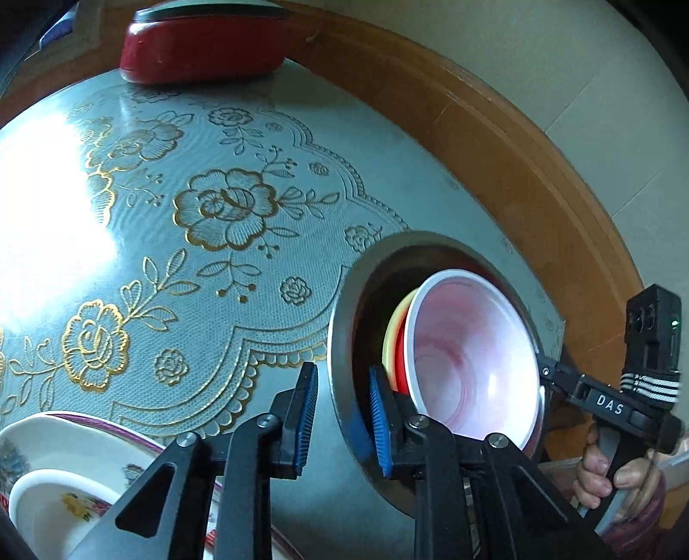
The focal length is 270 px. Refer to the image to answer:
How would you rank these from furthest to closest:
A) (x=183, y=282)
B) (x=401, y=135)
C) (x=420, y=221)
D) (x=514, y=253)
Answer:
(x=401, y=135)
(x=514, y=253)
(x=420, y=221)
(x=183, y=282)

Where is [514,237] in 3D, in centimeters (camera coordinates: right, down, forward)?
(66.5, -24.5, 85.2)

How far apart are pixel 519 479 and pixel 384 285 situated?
11.7cm

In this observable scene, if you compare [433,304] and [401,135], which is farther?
[401,135]

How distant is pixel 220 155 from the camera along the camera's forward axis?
205 millimetres

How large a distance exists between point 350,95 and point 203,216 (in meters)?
0.418

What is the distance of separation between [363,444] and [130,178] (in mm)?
261

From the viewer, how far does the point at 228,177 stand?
196 mm

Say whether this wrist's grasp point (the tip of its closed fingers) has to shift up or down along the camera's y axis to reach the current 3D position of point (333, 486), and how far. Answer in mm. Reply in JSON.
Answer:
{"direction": "down", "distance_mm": 72}

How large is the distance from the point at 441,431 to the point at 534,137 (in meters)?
1.030

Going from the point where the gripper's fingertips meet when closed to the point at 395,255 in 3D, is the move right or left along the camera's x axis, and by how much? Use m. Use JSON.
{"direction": "right", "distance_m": 0.031}

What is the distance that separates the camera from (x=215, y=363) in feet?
0.438

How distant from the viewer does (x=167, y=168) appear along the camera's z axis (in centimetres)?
17.7

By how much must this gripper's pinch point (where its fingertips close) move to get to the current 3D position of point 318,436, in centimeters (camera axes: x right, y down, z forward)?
(-1.4, 4.3, 0.6)

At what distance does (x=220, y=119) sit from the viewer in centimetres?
23.3

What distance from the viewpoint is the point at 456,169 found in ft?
2.940

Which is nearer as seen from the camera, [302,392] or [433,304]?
[302,392]

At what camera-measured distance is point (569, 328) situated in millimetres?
793

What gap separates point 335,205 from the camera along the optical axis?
0.227 m

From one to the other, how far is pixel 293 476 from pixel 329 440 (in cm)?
8.1

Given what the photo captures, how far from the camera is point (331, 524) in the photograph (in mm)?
112

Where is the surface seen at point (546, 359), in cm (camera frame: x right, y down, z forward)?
(14.4, 4.2, 14.4)

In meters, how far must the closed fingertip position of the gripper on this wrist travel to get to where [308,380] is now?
0.032

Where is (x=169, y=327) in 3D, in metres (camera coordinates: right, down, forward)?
(-0.102, 0.016, 0.131)

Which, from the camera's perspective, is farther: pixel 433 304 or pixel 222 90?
pixel 222 90

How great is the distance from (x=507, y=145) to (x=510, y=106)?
0.162 m

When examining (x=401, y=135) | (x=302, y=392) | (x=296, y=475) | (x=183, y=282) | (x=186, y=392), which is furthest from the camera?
(x=401, y=135)
